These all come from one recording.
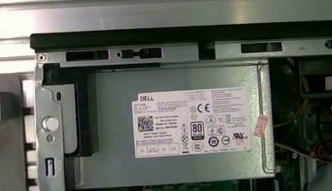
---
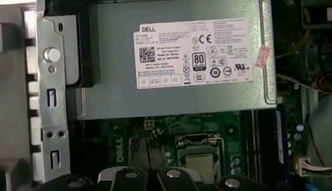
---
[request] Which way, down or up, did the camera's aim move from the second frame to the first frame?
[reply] up
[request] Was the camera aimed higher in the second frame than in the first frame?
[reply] no
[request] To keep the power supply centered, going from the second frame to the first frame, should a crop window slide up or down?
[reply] down
